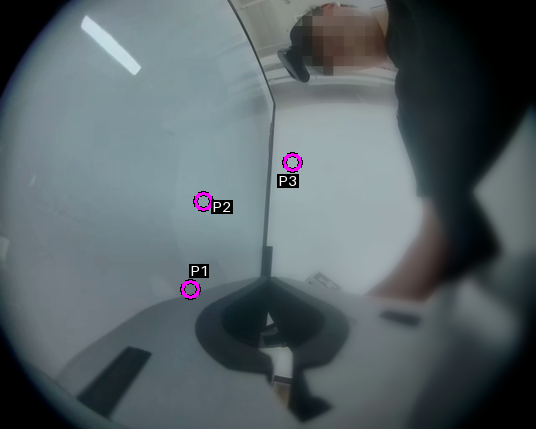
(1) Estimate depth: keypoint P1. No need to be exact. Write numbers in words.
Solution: Eleven centimetres
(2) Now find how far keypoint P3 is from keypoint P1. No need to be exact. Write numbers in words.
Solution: Ninety-six centimetres
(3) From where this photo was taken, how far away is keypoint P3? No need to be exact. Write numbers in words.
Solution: Ninety centimetres
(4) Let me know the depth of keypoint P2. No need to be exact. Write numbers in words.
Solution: Fourteen centimetres
